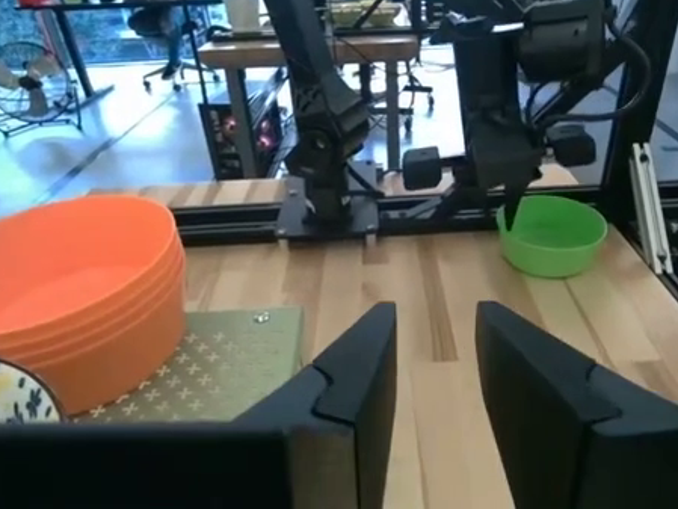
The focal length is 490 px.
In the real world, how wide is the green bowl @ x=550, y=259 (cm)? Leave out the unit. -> 11.3
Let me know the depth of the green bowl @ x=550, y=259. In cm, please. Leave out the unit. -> 51.3
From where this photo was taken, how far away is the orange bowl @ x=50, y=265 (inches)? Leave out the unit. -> 10.6
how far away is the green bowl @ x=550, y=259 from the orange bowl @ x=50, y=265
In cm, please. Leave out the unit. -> 43.1
